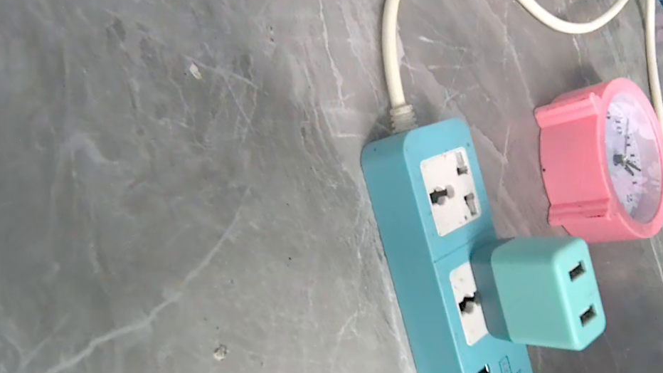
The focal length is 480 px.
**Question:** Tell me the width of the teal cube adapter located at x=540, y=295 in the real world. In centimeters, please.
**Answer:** 4.3 cm

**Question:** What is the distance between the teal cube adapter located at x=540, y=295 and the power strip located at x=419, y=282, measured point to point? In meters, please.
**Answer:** 0.053 m

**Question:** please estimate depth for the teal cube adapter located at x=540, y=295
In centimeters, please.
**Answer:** 20.5 cm

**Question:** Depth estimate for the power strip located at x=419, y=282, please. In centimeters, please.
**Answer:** 22.4 cm

